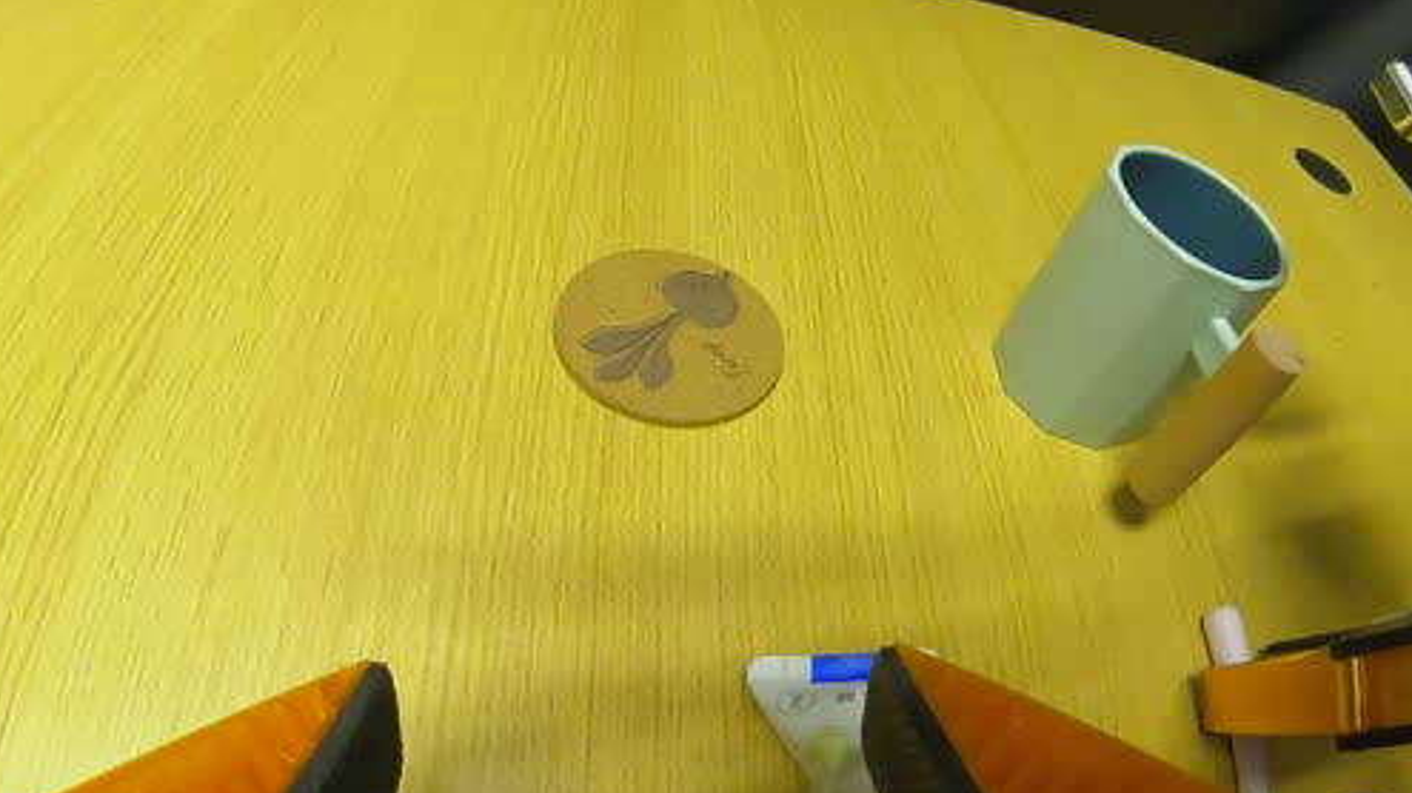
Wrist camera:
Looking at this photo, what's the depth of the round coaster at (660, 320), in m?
~0.320 m.

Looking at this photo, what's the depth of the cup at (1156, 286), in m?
~0.253 m.

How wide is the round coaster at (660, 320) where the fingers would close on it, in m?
~0.082 m.

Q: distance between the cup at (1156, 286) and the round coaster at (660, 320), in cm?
~16.8 cm.

